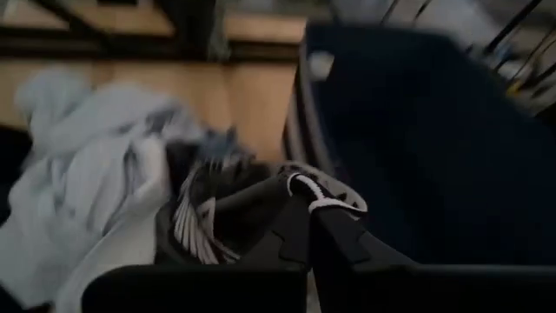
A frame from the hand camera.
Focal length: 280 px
What is the distance between the camera and pixel column 530, row 58? Answer in a sentence. Pixel column 530, row 58 sits about 2083 mm away.
Identify whichever of pixel column 457, row 82 and pixel column 141, row 203 lies farther from the camera. Tell me briefly. Probably pixel column 457, row 82.
What's the range from the camera to pixel column 446, row 33? Tell me briefly. About 436 mm.
